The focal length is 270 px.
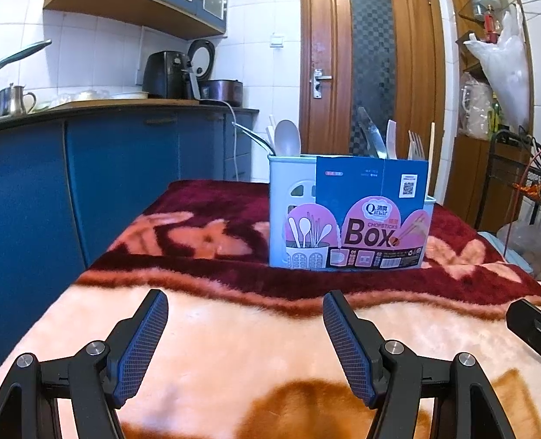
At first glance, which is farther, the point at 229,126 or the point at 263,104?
the point at 263,104

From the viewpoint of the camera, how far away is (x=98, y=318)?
0.171 m

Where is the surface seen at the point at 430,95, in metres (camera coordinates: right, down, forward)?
(0.926, -0.704, 1.217)

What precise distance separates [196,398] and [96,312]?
11.7 cm

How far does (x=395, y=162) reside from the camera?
228 millimetres

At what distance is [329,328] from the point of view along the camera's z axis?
108 millimetres

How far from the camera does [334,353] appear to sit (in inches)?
6.48

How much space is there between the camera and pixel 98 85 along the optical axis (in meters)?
0.960

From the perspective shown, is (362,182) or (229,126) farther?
(229,126)

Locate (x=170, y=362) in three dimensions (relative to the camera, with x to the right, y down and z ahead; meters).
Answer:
(-0.063, 0.093, 0.147)

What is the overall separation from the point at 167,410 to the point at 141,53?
5.228 ft

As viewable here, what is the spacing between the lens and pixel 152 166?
0.809m

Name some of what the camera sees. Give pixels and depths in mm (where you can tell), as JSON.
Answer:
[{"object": "chopstick", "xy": [432, 147]}, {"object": "box", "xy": [348, 225], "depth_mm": 250}, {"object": "blanket", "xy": [210, 360], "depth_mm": 154}, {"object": "white spoon", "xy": [288, 139], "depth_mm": 271}]

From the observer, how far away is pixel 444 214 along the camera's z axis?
44.7 centimetres

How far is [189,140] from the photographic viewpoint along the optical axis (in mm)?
988

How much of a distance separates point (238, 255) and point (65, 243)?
1.682ft

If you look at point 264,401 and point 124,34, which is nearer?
point 264,401

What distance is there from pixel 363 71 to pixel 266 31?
628 millimetres
